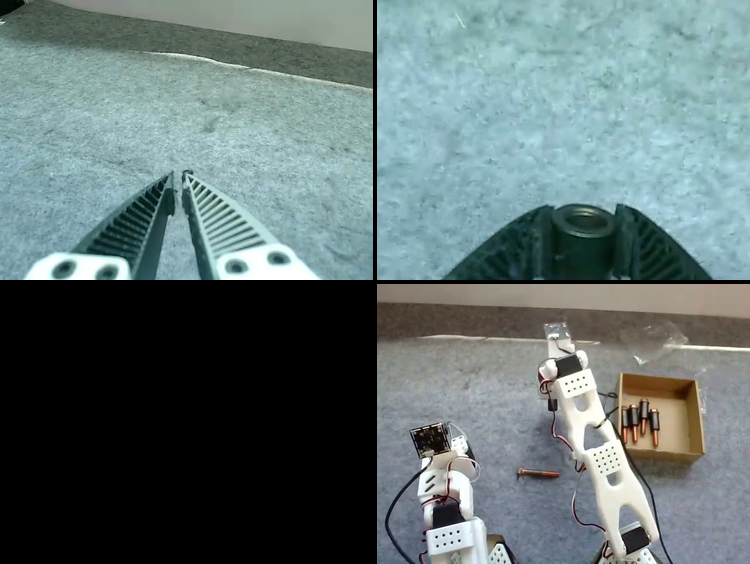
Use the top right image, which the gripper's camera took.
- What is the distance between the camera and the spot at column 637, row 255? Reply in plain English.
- From the lens, the spot at column 637, row 255 is about 4.0 inches away.
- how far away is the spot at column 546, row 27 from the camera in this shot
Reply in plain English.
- Looking through the camera, the spot at column 546, row 27 is about 6.1 inches away.
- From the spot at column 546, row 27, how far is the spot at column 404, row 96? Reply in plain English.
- The distance separating the spot at column 546, row 27 and the spot at column 404, row 96 is roughly 2.3 inches.
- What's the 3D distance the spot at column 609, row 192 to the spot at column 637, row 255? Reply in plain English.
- The distance from the spot at column 609, row 192 to the spot at column 637, row 255 is 2.3 inches.
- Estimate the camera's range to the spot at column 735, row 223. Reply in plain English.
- From where the picture was taken, the spot at column 735, row 223 is about 6.1 inches away.
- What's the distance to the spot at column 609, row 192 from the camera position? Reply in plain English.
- Measured from the camera, the spot at column 609, row 192 is 6.3 inches away.
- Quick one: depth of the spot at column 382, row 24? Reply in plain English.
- From the viewpoint of this photo, the spot at column 382, row 24 is 6.5 inches away.
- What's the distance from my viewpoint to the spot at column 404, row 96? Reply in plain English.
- The distance from the camera to the spot at column 404, row 96 is 6.6 inches.
